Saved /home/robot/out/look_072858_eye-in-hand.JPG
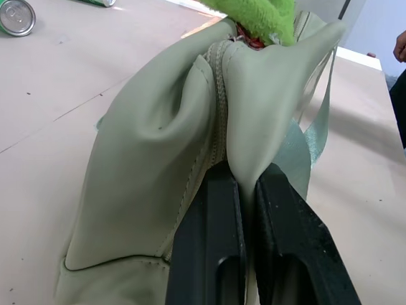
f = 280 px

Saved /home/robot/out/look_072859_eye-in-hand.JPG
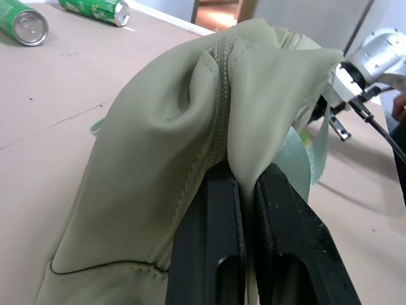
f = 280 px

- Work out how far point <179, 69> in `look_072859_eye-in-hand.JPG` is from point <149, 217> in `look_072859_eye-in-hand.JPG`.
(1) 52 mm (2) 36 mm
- (1)
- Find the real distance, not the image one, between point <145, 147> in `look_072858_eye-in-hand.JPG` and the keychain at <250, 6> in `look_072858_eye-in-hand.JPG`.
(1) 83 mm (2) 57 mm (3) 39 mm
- (1)
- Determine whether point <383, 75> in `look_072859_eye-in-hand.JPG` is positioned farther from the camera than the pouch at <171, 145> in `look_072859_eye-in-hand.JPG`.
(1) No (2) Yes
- (2)
